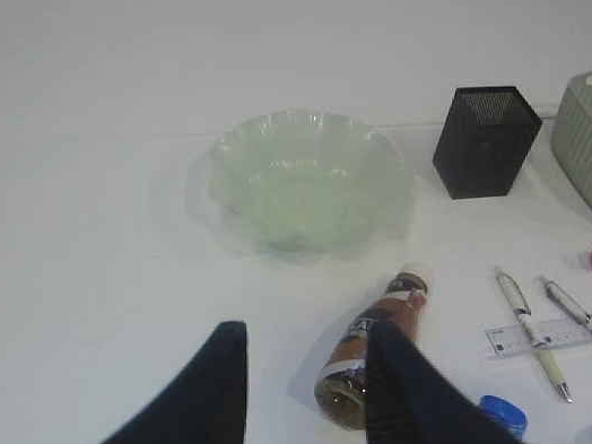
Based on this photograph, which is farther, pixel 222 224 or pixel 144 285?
pixel 222 224

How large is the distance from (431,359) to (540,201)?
27.9cm

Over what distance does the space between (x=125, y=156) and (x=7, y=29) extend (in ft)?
1.176

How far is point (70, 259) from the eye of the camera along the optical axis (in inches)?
21.86

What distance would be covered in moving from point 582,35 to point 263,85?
595 mm

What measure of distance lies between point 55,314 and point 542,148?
0.624m

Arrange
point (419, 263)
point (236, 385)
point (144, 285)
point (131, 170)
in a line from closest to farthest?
point (236, 385) < point (144, 285) < point (419, 263) < point (131, 170)

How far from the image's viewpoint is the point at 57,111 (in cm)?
71.7

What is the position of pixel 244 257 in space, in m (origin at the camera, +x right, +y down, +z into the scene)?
(-0.053, 0.036, 0.576)

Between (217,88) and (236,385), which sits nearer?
(236,385)

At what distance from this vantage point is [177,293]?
1.764ft

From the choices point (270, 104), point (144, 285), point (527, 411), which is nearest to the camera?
point (527, 411)

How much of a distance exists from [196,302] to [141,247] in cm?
9.0

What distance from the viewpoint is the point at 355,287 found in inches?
22.03

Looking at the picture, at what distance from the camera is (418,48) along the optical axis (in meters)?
0.907

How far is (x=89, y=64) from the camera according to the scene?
0.796 m

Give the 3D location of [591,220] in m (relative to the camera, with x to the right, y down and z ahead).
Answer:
(0.345, -0.001, 0.655)

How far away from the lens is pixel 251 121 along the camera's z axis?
64.6cm

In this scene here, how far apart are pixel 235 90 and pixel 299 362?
1.411 feet

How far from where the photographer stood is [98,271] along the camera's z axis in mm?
547

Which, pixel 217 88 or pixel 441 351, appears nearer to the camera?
pixel 441 351

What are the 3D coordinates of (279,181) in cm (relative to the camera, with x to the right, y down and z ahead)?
(-1.9, -4.8, 65.5)

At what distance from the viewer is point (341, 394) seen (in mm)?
434
